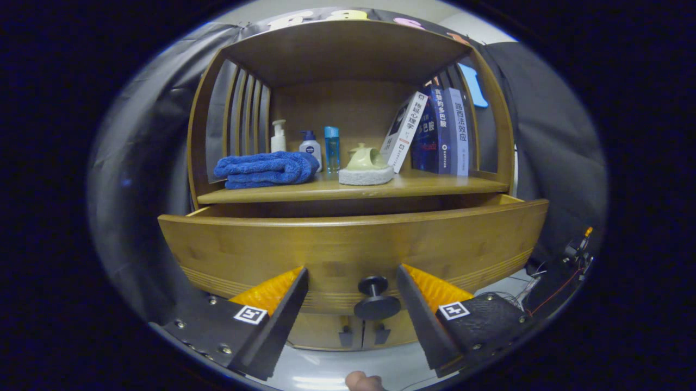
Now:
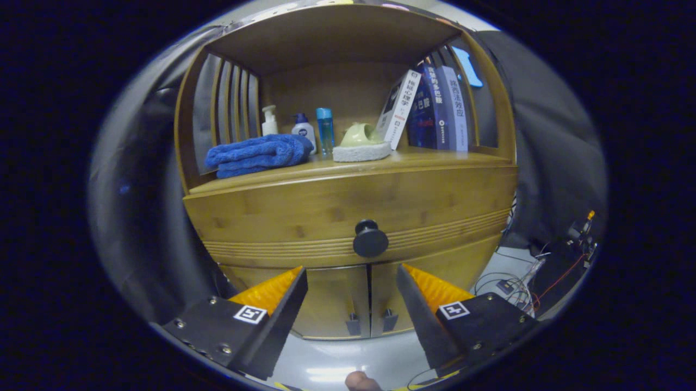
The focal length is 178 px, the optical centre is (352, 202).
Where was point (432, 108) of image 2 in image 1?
[436, 132]
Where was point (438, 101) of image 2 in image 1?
[442, 124]
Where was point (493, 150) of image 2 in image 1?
[493, 175]
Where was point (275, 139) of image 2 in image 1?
[285, 156]
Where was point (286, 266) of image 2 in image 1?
hidden
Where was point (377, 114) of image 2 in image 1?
[383, 135]
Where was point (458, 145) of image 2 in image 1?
[458, 170]
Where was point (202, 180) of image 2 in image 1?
[210, 188]
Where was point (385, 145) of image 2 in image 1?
[389, 169]
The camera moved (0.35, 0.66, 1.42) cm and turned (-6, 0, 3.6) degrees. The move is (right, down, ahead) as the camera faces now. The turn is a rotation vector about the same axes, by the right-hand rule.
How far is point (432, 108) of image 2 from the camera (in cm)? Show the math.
Match in image 1: (436, 132)
Lens distortion: too large to triangulate
Depth by eye ≈ 32.2 cm
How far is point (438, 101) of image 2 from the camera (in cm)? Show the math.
Match in image 1: (442, 124)
Lens distortion: too large to triangulate
Depth by eye ≈ 30.6 cm
